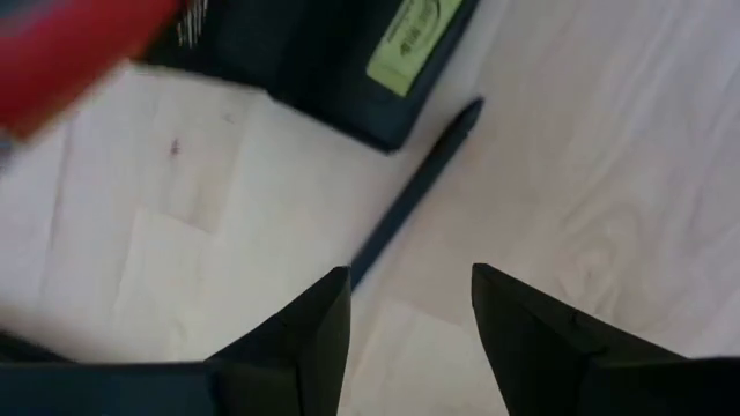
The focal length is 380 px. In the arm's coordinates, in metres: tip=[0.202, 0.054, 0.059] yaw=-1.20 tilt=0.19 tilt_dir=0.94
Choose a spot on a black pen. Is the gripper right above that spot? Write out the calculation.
Black pen: at (414, 192)
Going straight down, the gripper lands at: (410, 225)
Offset right in the image: about 0.002 m
Offset up in the image: about 0.015 m
Image right, in the arm's axes = (cos(yaw), sin(yaw)) = (cos(-1.20), sin(-1.20)) = (0.362, -0.932)
Image up, in the arm's axes = (-sin(yaw), cos(yaw)) = (0.932, 0.362)
Move = offset right * image right + offset up * image up = 0.002 * (0.362, -0.932) + 0.015 * (0.932, 0.362) = (0.015, 0.004) m
Target = tip + move = (0.202, 0.054) + (0.015, 0.004) = (0.217, 0.058) m
Distance to move = sqrt(0.015^2 + 0.004^2) = 0.016 m
Lined up (within 0.02 m)? 0.016 < 0.02, so yes
